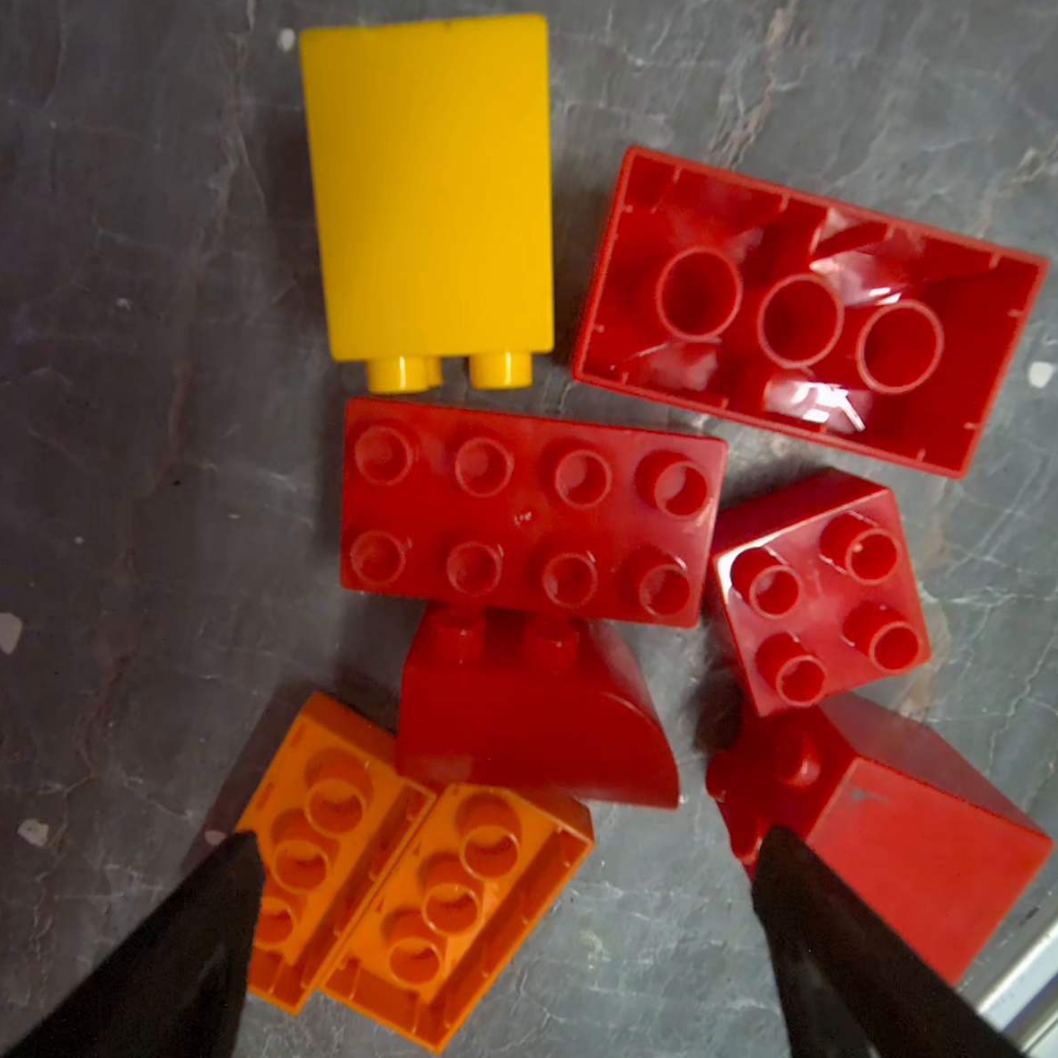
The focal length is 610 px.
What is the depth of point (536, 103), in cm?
7.8
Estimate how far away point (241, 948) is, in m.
0.09
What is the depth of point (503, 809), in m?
0.13
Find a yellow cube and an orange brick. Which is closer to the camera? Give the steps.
Yellow cube: pixel (427, 101), depth ≈ 7.9 cm
Orange brick: pixel (331, 816), depth ≈ 12.7 cm
Comparison: 7.9 < 12.7
Closer to the camera: yellow cube
